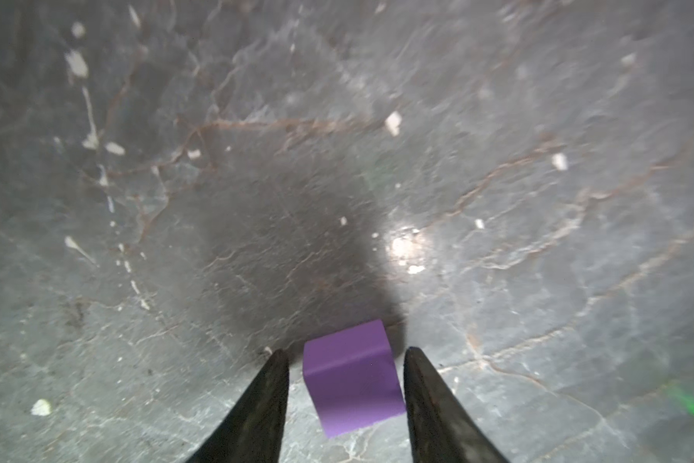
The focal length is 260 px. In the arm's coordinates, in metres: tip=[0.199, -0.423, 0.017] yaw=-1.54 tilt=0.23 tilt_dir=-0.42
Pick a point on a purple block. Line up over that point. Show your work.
Purple block: pixel (351, 378)
Where the gripper would land: (344, 369)
Gap right in the image ≈ 0.002 m
Gap up in the image ≈ 0.002 m
Image right, in the arm's axes = (cos(yaw), sin(yaw)) = (cos(-1.54), sin(-1.54)) = (0.031, -1.000)
Image up, in the arm's axes = (-sin(yaw), cos(yaw)) = (1.000, 0.031)
Move = gap right * image right + gap up * image up = 0.002 * (0.031, -1.000) + 0.002 * (1.000, 0.031) = (0.002, -0.002) m
Goal = tip + move = (0.199, -0.423) + (0.002, -0.002) = (0.201, -0.425) m
Length of the move = sqrt(0.002^2 + (-0.002)^2) = 0.003 m
Lined up before the move (within 0.02 m)? 0.003 < 0.02, so yes
